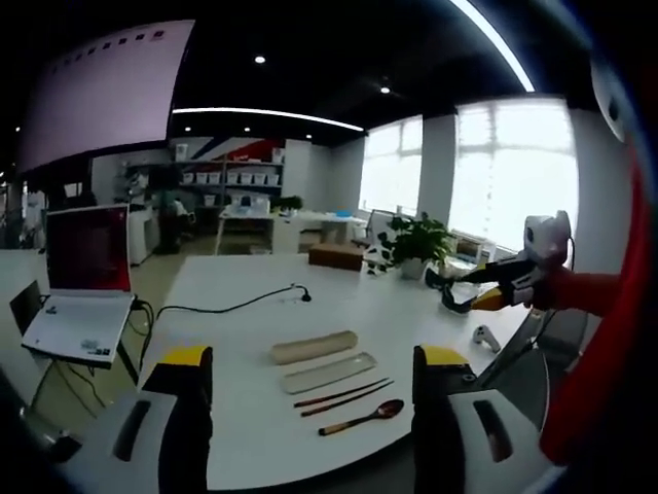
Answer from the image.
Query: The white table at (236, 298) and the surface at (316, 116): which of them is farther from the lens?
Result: The surface at (316, 116) sits farther back.
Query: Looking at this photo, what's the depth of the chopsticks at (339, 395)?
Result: About 0.39 meters.
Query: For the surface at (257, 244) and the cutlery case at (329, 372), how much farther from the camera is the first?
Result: 3.72 meters farther.
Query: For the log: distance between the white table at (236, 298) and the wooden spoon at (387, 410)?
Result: Approximately 0.63 meters.
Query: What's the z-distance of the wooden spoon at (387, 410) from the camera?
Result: I'd estimate 0.34 meters.
